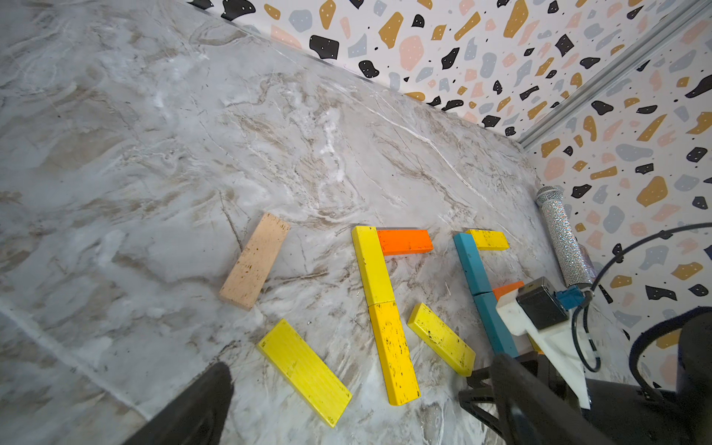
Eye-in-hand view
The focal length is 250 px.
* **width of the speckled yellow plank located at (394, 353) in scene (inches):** 1.3
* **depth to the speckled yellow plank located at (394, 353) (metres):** 0.255
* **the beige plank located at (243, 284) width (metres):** 0.030
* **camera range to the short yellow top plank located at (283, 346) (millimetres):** 214
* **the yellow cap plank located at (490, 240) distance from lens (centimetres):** 42.2
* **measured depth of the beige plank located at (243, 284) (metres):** 0.218
